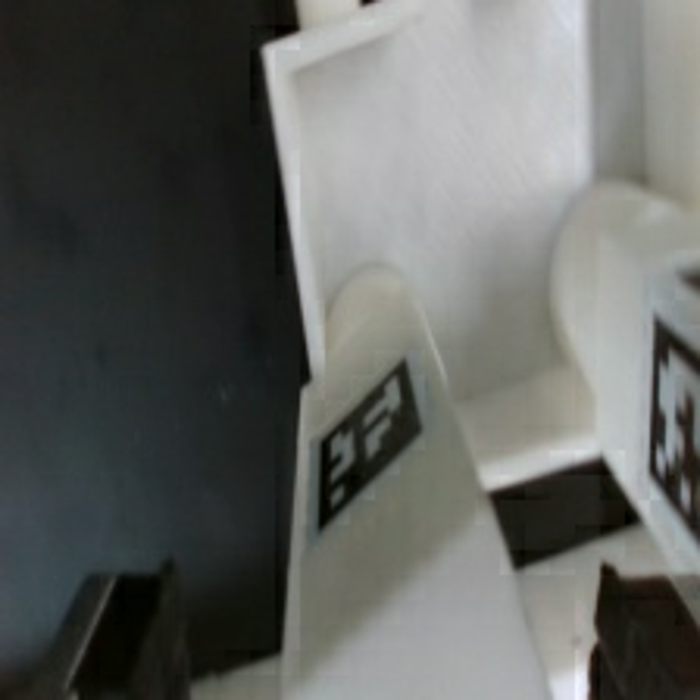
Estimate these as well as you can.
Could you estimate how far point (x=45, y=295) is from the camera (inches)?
5.6 in
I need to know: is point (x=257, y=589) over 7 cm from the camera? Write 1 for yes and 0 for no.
1
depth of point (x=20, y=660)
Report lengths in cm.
16.4 cm
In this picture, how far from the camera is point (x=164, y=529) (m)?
0.158 m
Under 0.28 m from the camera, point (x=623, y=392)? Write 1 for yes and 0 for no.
1
